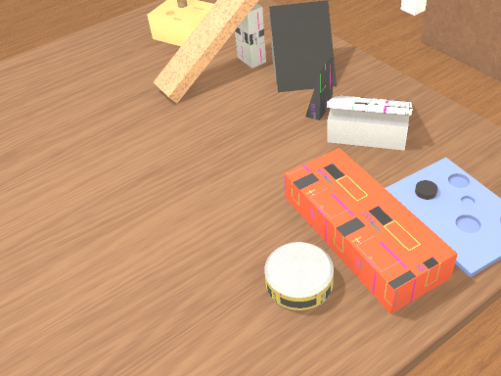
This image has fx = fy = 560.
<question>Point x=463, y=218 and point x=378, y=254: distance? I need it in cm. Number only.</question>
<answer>16.8</answer>
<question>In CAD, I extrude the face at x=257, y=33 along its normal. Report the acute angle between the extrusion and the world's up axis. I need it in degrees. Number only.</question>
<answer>90</answer>
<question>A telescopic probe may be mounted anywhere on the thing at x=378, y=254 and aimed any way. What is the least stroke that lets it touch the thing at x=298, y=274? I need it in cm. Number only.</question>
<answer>2.4</answer>
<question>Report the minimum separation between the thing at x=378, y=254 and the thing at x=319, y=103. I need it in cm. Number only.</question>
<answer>13.1</answer>
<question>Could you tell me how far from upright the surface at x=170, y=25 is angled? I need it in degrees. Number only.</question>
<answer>1</answer>
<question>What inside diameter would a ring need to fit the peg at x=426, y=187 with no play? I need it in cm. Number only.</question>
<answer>3.0</answer>
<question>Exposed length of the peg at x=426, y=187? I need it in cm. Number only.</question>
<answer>0.8</answer>
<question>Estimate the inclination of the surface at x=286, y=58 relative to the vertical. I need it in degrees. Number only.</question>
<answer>44</answer>
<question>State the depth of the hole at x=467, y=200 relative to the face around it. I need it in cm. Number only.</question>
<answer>0.5</answer>
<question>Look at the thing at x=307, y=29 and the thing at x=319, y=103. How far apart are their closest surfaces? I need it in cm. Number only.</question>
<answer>3.3</answer>
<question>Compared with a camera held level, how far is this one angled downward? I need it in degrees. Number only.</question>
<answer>45</answer>
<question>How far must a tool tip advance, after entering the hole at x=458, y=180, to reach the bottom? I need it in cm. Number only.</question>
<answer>0.6</answer>
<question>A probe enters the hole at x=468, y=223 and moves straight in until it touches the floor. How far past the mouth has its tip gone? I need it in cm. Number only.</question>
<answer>0.6</answer>
